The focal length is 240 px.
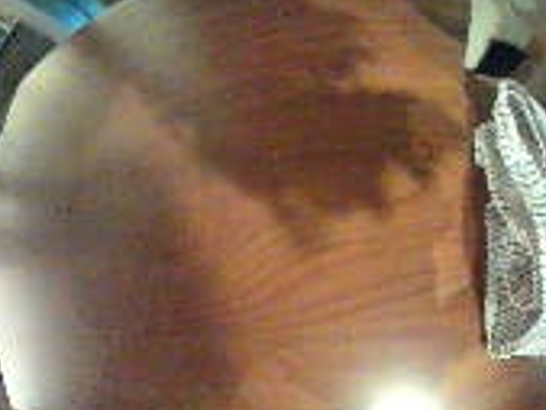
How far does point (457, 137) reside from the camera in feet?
0.47

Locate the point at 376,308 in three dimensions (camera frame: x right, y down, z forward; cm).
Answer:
(6.0, 5.5, 12.2)

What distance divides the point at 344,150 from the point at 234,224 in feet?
0.27

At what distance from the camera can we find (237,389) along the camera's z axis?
12.0 cm

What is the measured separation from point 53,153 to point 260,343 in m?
0.29

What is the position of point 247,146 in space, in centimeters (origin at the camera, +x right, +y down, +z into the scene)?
(-1.6, -3.8, 16.3)

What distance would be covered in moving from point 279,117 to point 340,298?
0.396ft

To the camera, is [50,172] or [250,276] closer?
[250,276]

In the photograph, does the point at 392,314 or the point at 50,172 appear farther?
the point at 50,172

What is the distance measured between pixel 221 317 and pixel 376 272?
0.10 metres

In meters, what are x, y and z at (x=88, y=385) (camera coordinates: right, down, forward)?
(-0.168, 0.146, 0.136)

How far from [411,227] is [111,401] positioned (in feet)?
0.86

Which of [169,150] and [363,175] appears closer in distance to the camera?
[363,175]

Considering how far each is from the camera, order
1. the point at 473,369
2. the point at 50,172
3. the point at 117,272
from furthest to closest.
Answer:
the point at 50,172 → the point at 117,272 → the point at 473,369

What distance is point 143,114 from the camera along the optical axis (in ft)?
0.63

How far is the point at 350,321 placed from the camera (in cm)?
12.2

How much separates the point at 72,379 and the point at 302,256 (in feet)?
0.79

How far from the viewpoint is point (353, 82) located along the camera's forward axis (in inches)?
6.49

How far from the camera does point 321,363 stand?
0.385 feet

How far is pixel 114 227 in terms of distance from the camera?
16.8 cm

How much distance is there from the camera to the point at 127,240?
0.16 meters

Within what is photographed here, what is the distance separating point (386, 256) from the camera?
130 millimetres

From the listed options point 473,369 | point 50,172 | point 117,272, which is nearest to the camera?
point 473,369
